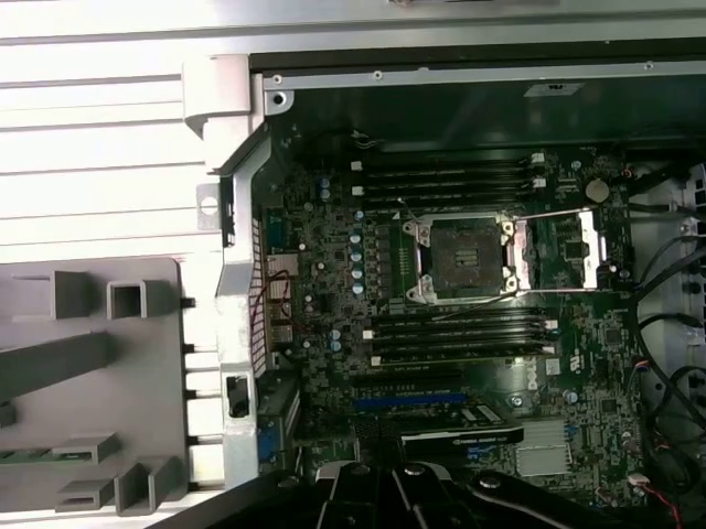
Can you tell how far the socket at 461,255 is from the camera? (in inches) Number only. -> 14.3
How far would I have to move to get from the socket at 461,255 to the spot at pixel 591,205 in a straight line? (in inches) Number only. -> 4.7
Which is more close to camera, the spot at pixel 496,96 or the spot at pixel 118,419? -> spot at pixel 496,96
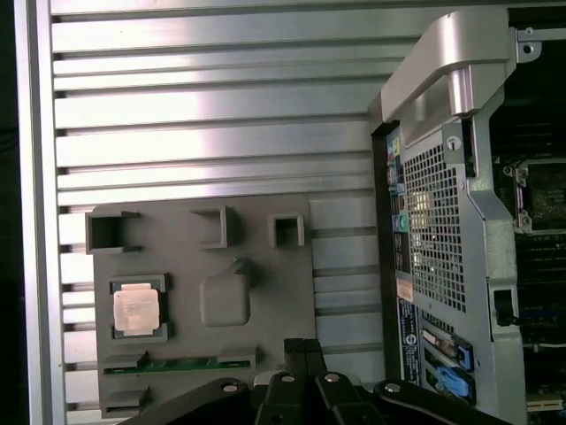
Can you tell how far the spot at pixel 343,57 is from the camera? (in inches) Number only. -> 14.4
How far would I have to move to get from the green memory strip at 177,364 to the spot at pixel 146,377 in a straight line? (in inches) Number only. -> 1.6
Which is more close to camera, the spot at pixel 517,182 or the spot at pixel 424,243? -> spot at pixel 424,243
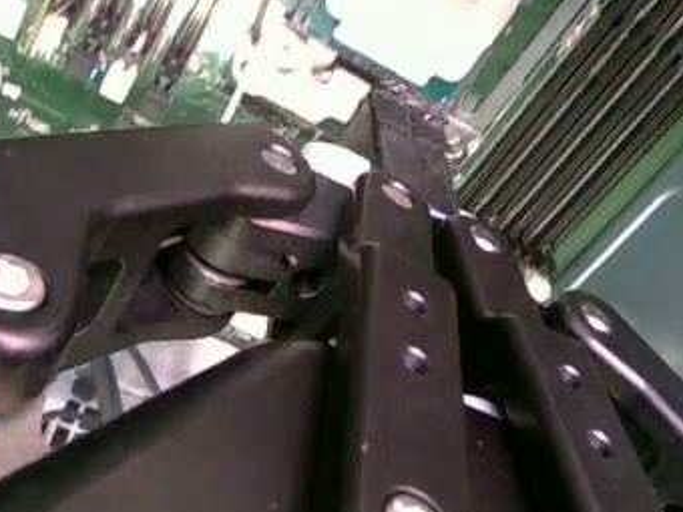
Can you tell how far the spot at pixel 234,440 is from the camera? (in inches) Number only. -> 2.8
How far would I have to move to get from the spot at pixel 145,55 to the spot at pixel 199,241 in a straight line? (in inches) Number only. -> 4.6
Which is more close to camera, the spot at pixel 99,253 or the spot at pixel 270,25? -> spot at pixel 99,253
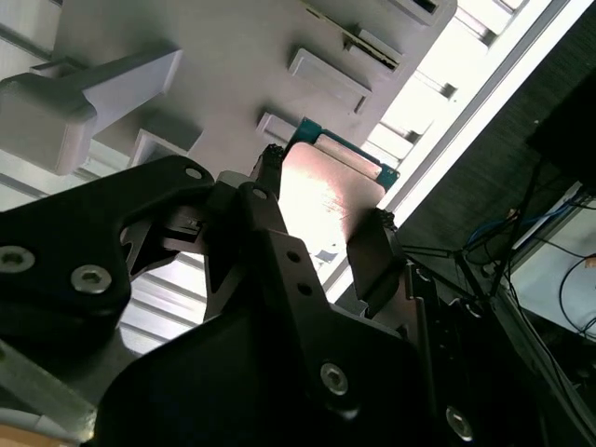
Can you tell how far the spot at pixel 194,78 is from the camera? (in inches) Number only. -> 10.0
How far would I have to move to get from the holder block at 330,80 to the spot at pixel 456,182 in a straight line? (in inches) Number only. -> 42.6
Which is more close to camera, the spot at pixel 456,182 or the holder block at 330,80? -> holder block at 330,80
